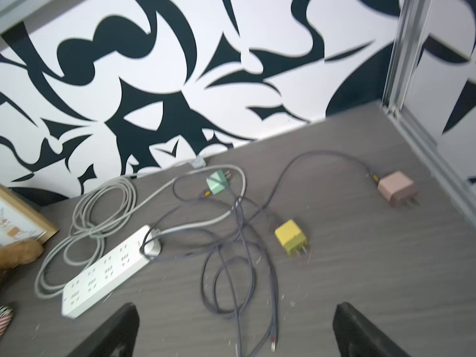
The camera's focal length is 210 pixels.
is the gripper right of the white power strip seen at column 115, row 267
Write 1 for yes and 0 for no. 1
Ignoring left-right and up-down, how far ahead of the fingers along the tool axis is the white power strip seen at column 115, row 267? 0.263 meters.
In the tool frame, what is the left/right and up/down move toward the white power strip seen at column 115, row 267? Left by 0.261 meters, then down by 0.240 meters.
